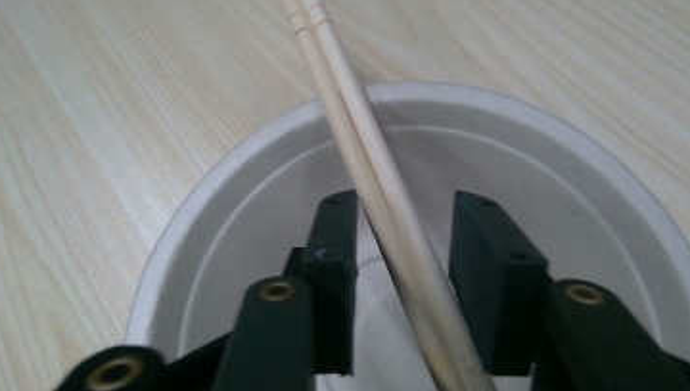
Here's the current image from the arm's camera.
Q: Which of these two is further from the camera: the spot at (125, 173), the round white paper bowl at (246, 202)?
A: the spot at (125, 173)
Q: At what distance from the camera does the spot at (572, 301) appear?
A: about 64mm
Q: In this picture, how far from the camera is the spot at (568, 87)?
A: about 157mm
